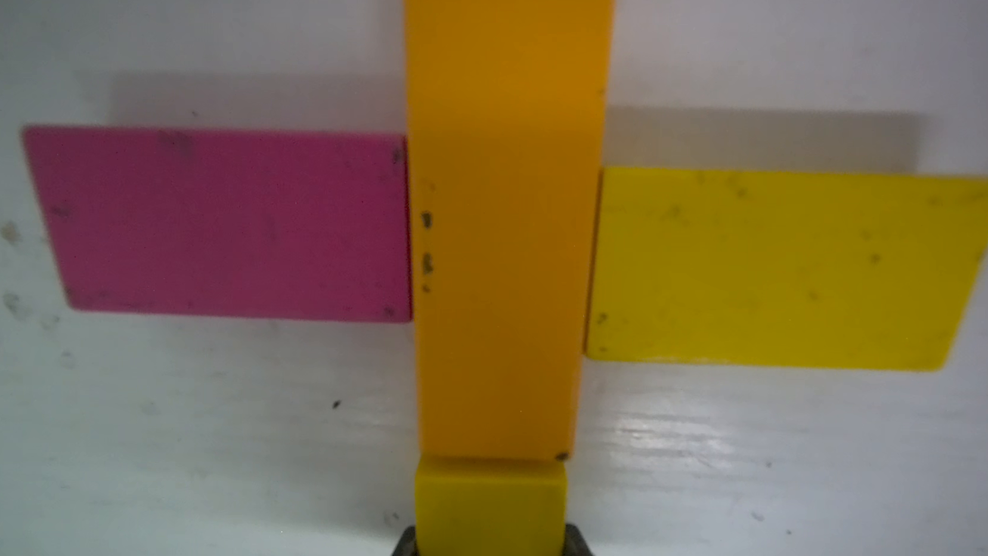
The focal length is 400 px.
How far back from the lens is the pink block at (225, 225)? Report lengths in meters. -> approx. 0.07 meters
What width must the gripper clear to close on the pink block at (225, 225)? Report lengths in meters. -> approx. 0.03 meters
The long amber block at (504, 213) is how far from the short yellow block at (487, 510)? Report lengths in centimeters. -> approx. 5 centimeters
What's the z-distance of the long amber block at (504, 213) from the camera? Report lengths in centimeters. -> approx. 6 centimeters
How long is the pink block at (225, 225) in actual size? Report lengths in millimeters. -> approx. 60 millimeters
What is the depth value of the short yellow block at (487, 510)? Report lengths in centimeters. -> approx. 8 centimeters
